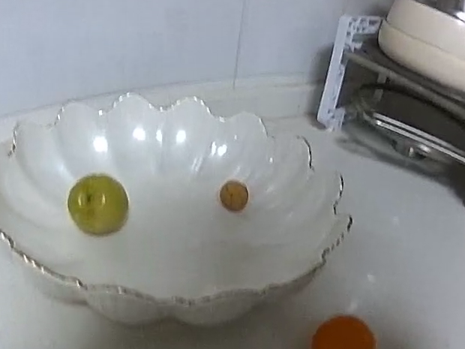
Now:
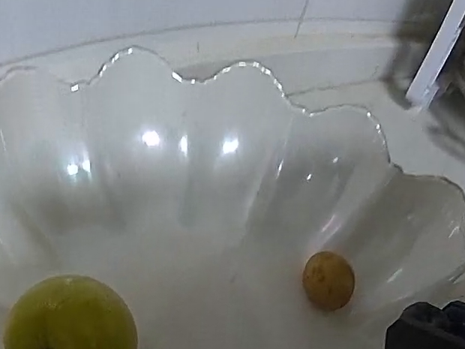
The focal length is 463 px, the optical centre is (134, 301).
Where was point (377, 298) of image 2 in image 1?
[259, 201]
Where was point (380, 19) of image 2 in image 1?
[298, 72]
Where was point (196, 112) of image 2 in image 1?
[164, 123]
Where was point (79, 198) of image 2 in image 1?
[103, 164]
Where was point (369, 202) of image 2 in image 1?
[256, 157]
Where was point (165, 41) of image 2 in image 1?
[150, 93]
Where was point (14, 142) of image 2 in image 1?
[71, 134]
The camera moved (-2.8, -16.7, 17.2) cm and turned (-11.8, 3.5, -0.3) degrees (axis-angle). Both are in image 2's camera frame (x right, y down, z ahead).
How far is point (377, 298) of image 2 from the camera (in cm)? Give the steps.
Same point in image 1: (259, 201)
Lens distortion: too large to triangulate
Depth ≈ 20.8 cm
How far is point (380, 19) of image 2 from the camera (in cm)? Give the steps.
Same point in image 1: (298, 72)
Lens distortion: too large to triangulate
Depth ≈ 31.7 cm
